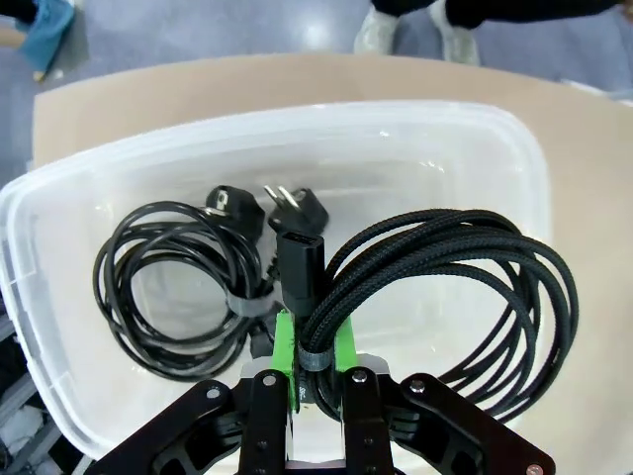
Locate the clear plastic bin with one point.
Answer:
(514, 159)

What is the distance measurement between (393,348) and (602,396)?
0.328m

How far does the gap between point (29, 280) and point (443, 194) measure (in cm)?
31.1

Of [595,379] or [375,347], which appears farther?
[595,379]

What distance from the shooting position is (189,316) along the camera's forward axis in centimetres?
28.3

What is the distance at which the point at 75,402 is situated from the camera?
0.692 feet

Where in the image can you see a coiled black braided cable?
(465, 287)

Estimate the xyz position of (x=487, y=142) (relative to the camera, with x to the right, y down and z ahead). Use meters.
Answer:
(0.089, -0.052, 0.166)

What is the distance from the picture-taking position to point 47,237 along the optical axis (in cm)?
20.8

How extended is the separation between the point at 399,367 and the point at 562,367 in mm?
198

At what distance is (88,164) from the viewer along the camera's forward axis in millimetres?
160

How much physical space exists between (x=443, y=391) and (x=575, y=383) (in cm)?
36.6

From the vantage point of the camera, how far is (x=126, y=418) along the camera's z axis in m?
0.329

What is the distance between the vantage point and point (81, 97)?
9.92 inches

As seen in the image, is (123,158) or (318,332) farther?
(123,158)

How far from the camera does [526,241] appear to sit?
0.381ft

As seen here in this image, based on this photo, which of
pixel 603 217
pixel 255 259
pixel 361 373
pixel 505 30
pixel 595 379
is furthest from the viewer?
pixel 505 30

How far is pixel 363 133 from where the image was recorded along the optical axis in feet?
0.786

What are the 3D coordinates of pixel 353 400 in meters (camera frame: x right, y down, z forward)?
(0.011, 0.045, 0.096)
